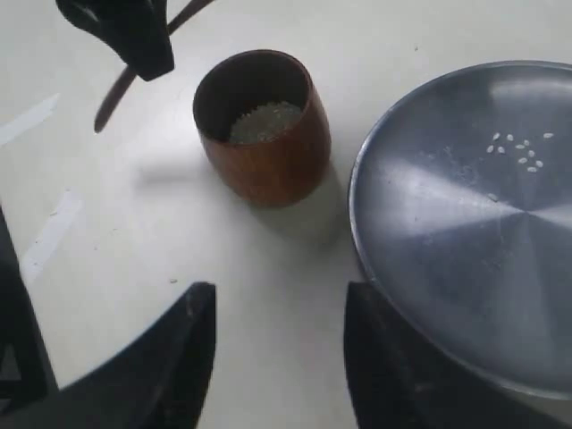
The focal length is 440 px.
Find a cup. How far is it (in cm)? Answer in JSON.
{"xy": [273, 172], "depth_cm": 23.5}
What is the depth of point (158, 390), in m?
0.07
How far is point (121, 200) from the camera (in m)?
0.31
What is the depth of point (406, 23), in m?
0.34
